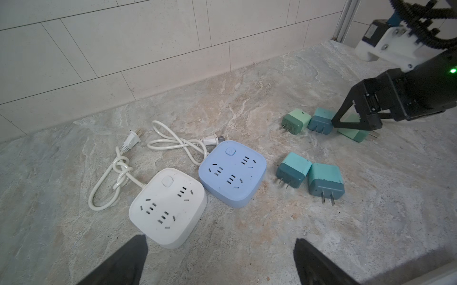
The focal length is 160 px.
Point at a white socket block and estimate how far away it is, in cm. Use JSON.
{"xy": [167, 208], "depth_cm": 23.5}
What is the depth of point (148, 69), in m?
0.472
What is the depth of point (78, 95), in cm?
44.4
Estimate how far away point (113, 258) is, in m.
0.073
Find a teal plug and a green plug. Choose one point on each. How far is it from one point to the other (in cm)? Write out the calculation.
Teal plug: pixel (292, 170), depth ≈ 25.8 cm
Green plug: pixel (295, 121), depth ≈ 32.5 cm
Offset in the image plane ≈ 9.4 cm
Depth offset = 32.5 - 25.8 = 6.7 cm
Distance = sqrt(offset in the image plane^2 + depth offset^2) = sqrt(9.4^2 + 6.7^2) = 11.5 cm
